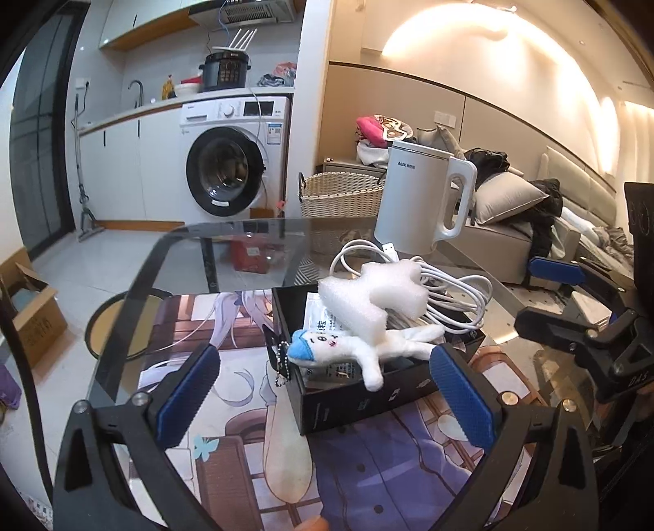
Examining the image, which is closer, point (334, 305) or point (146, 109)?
point (334, 305)

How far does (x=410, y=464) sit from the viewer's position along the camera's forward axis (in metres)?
0.157

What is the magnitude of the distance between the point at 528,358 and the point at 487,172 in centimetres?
138.1

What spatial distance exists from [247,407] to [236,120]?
126.6 centimetres

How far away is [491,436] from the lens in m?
0.051

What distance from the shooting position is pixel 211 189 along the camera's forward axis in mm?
1225

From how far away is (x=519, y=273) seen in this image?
1.197 meters

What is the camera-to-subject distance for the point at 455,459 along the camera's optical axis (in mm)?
155

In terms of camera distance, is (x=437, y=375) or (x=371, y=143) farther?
(x=371, y=143)

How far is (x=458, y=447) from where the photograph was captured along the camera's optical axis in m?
0.166

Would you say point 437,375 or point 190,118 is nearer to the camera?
point 437,375

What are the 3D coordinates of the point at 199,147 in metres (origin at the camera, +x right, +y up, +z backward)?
(-0.661, 0.650, -1.074)

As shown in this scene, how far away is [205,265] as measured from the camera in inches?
16.55

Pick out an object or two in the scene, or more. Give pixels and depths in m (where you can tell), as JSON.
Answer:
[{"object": "anime-print mat", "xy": [229, 428], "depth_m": 0.174}, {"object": "glass table", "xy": [245, 241]}, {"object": "small white plush doll", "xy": [350, 351], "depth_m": 0.166}, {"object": "open black box", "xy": [368, 404], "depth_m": 0.179}, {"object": "coiled white cable", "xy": [450, 293]}, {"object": "washing machine", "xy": [229, 163], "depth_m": 1.260}]

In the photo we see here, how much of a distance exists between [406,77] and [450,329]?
186.6cm

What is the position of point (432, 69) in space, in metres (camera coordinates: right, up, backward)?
(0.783, 1.482, -1.266)

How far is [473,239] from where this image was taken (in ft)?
3.661

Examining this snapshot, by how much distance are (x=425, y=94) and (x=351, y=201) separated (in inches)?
47.25
